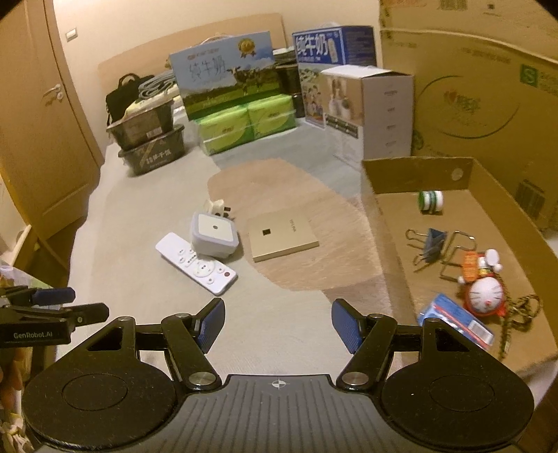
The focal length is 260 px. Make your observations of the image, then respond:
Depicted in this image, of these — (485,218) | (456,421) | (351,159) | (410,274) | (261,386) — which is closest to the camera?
(456,421)

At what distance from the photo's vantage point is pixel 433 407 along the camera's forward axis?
0.041 m

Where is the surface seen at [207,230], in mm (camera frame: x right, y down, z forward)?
(-93, -14, 330)

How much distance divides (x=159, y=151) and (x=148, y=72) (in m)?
1.140

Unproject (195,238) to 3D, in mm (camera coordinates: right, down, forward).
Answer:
(-105, -4, 316)

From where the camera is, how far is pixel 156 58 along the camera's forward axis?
121.6cm

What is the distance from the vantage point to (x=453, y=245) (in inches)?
11.58

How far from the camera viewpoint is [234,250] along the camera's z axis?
34.1cm

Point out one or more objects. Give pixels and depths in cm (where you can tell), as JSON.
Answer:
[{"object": "white remote", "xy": [195, 264], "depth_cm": 33.4}, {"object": "cardboard tray", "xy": [380, 209]}, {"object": "cat toy", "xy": [485, 296], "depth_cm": 19.4}, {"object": "binder clip", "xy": [431, 244], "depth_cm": 26.8}, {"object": "gold flat box", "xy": [283, 238], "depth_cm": 35.0}, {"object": "small roll", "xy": [431, 201], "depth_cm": 33.0}]

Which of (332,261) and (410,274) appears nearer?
(410,274)

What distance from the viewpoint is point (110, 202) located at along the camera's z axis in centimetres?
57.3

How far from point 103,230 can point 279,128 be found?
1.689 ft

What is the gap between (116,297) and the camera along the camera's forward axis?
1.082 feet

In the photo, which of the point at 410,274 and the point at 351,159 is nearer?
the point at 410,274

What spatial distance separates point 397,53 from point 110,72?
1.667 metres

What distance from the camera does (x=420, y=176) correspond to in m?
0.369

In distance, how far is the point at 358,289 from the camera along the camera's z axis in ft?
0.928
